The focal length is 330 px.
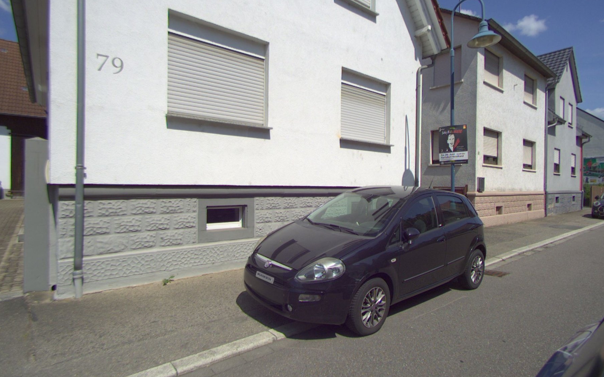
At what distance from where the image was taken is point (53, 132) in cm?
399

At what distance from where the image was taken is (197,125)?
5.11m

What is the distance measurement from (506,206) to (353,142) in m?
9.19

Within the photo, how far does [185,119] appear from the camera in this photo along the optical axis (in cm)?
497

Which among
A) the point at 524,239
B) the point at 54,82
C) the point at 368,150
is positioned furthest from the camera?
the point at 524,239

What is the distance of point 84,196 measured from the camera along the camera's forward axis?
420cm

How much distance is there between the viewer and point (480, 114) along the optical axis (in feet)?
38.2

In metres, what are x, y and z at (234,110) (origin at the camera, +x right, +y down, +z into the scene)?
(-1.14, -1.28, 5.63)

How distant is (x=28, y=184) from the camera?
413 centimetres

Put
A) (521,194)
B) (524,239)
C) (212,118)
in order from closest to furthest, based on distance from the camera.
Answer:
(212,118), (524,239), (521,194)

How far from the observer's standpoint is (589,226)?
12.7 metres

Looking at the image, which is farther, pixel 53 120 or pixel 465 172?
pixel 465 172

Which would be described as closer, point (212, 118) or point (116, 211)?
point (116, 211)

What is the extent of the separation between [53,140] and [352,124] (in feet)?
17.9

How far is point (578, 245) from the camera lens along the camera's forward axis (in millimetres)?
8832

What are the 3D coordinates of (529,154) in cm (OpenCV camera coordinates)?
(1044, -148, 1534)

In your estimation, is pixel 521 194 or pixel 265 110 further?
pixel 521 194

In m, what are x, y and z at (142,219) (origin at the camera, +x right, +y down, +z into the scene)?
(-2.25, 0.42, 4.70)

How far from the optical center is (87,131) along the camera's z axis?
421 cm

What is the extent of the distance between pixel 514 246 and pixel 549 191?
10.7m

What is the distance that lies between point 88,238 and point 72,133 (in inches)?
51.1

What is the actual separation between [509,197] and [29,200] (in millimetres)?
14839

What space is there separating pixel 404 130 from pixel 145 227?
645cm
